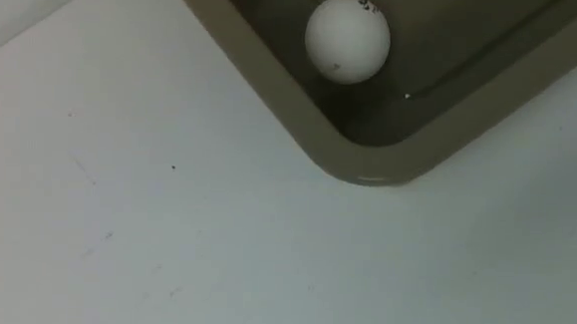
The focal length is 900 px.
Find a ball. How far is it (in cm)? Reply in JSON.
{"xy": [349, 32], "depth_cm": 40.7}
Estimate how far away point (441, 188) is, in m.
0.42
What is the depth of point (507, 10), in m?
0.45
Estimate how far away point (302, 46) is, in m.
0.45
